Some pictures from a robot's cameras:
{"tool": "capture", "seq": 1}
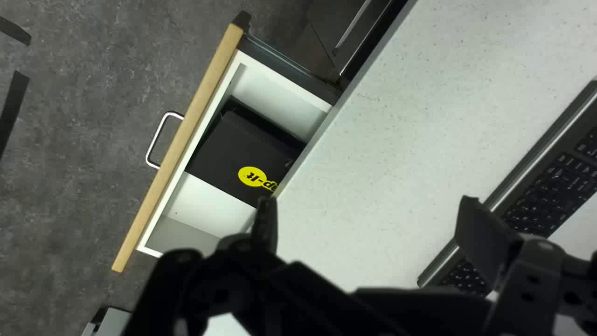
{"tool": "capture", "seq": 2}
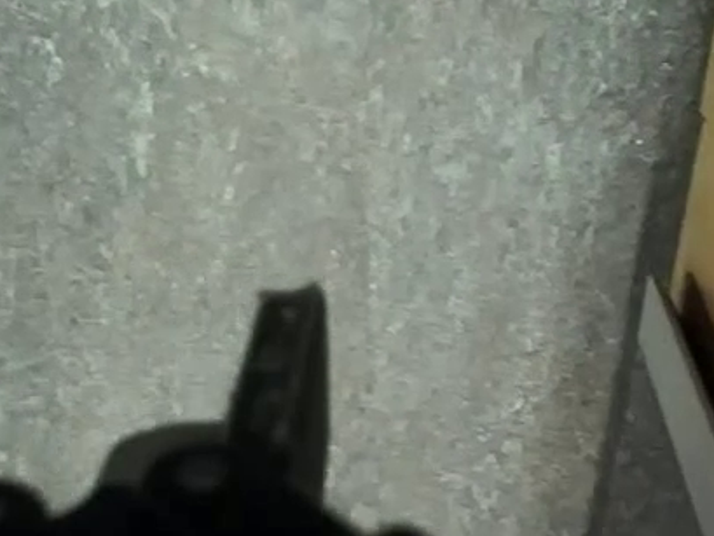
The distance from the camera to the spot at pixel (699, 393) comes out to 64cm.
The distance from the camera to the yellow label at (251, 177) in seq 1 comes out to 59cm.
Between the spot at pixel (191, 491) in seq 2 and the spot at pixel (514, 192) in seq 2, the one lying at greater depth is the spot at pixel (514, 192) in seq 2.
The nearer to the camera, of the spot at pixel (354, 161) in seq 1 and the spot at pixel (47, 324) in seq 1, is the spot at pixel (354, 161) in seq 1.
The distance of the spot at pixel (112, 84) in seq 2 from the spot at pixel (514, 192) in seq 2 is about 30cm.
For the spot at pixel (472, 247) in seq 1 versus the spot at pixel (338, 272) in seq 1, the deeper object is the spot at pixel (338, 272) in seq 1.
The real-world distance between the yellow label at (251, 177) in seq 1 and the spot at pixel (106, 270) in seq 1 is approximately 152cm.
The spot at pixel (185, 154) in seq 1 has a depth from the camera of 49cm.
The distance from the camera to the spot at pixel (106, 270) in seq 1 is 172cm.
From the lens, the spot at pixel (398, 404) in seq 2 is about 101cm away.
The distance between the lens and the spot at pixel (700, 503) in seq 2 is 63cm.
